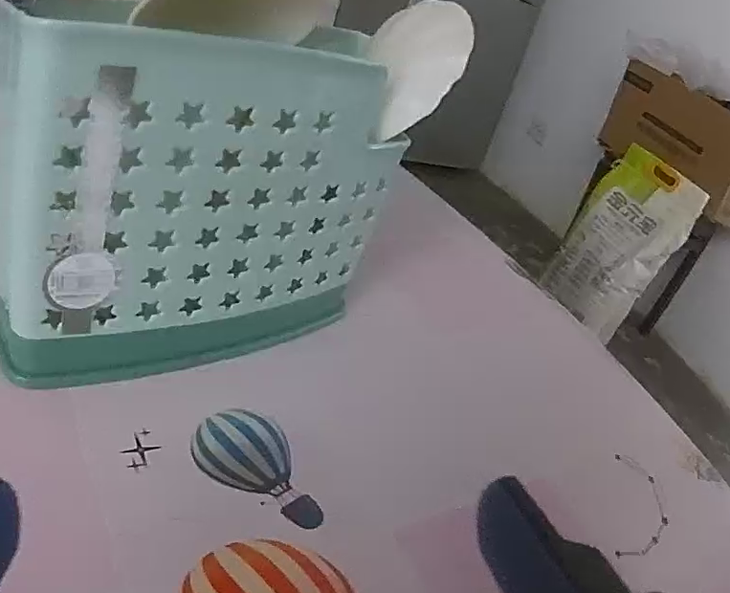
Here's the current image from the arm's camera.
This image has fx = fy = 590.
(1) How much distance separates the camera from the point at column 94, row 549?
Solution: approx. 159 mm
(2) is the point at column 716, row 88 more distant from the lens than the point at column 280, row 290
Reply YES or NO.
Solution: YES
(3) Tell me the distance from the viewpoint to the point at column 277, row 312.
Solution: approx. 268 mm
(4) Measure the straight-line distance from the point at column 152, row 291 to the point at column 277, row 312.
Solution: approx. 71 mm
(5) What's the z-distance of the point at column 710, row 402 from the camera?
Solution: approx. 1529 mm
